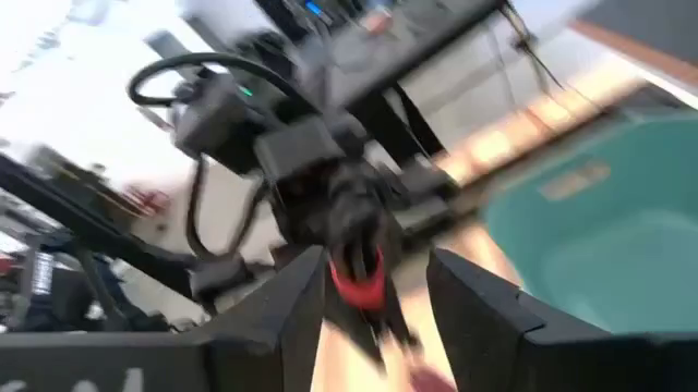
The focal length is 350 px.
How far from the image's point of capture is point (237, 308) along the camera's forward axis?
0.066 meters

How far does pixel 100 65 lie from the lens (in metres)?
3.654

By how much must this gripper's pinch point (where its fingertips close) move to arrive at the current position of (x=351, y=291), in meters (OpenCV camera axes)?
(-0.008, 0.031, 0.081)

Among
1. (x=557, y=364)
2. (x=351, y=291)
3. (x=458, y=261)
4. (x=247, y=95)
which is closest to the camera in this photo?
(x=557, y=364)

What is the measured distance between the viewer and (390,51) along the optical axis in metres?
0.777

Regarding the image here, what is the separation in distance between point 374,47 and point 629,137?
64.7cm

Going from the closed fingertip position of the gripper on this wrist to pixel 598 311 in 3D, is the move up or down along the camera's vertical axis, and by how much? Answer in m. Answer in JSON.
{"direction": "down", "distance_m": 0.090}

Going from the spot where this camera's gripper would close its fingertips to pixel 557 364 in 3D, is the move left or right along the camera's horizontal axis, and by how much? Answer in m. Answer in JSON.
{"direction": "right", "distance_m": 0.021}

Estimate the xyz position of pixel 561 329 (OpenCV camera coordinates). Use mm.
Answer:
(37, 23, 60)

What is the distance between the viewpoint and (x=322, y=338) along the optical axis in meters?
0.556

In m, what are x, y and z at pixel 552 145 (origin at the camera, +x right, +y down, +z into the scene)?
(0.288, -0.074, 0.495)

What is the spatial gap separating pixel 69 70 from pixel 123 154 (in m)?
0.948

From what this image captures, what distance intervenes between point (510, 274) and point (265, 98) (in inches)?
13.60

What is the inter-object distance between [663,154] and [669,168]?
0.058 feet

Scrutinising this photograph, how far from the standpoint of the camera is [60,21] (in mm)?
3417

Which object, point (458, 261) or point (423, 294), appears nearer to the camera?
point (458, 261)

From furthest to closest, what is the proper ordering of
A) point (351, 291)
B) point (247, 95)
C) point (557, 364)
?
1. point (247, 95)
2. point (351, 291)
3. point (557, 364)

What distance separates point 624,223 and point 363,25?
2.883 ft

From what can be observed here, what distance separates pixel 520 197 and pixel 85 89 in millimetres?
4555

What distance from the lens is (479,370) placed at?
0.076m

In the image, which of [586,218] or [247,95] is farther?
[586,218]

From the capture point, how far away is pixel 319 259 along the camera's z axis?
94 millimetres

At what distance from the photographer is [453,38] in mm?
698

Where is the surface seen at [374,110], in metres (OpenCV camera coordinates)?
(0.062, -0.197, 0.799)

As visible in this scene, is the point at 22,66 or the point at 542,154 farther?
the point at 22,66

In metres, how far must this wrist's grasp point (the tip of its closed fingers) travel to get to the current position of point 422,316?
0.392

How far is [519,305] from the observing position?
6.9 centimetres
